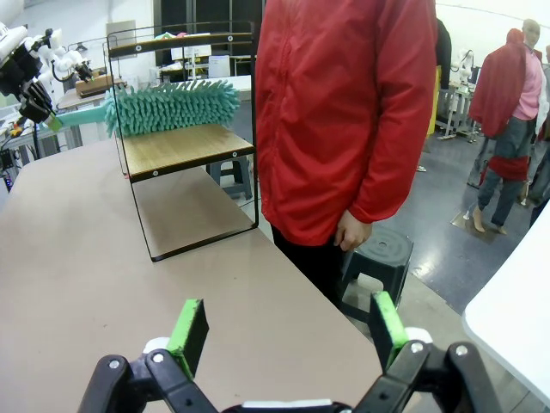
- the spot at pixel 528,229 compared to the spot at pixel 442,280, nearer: the spot at pixel 442,280
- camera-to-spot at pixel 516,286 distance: 0.438 meters
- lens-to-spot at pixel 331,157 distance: 0.596 meters
